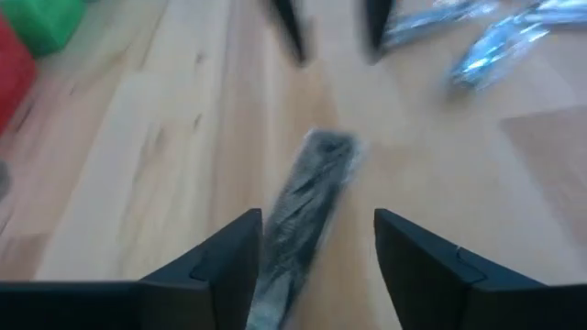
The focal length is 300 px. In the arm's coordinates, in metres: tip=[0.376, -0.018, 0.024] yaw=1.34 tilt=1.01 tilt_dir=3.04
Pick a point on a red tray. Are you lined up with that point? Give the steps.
Red tray: pixel (16, 63)
Where the gripper would land, going straight down: (333, 255)
Error right in the picture ≈ -0.266 m
Error up in the picture ≈ 0.183 m
Picture right, in the arm's axes = (cos(yaw), sin(yaw)) = (cos(1.34), sin(1.34)) = (0.229, 0.973)
Picture up, in the arm's axes = (-sin(yaw), cos(yaw)) = (-0.973, 0.229)
Move = error right * picture right + error up * picture up = -0.266 * (0.229, 0.973) + 0.183 * (-0.973, 0.229) = (-0.239, -0.217) m
Goal = tip + move = (0.376, -0.018) + (-0.239, -0.217) = (0.137, -0.235) m
Length of the move = sqrt((-0.239)^2 + (-0.217)^2) = 0.323 m
Lined up (within 0.02 m)? 0.323 >= 0.02, so no
